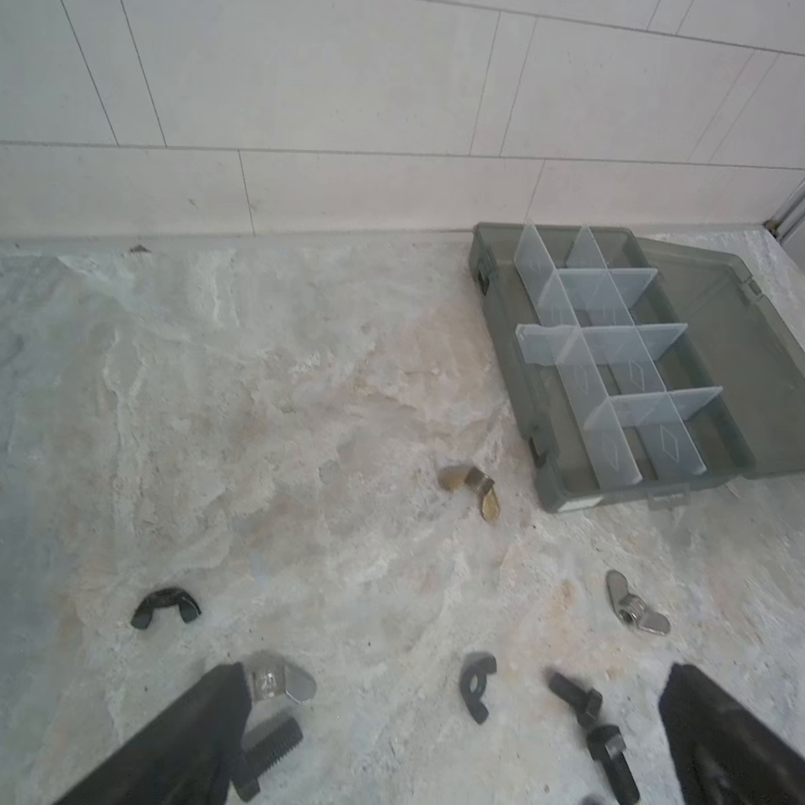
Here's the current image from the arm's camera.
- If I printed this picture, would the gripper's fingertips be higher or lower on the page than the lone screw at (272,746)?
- In the picture, the gripper's fingertips appear higher than the lone screw at (272,746).
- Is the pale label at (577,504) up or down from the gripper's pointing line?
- Shift down.
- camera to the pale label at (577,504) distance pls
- About 369 millimeters.
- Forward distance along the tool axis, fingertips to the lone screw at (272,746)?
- 98 millimeters in the pointing direction.
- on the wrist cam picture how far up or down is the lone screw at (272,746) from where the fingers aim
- Offset is 187 millimeters down.
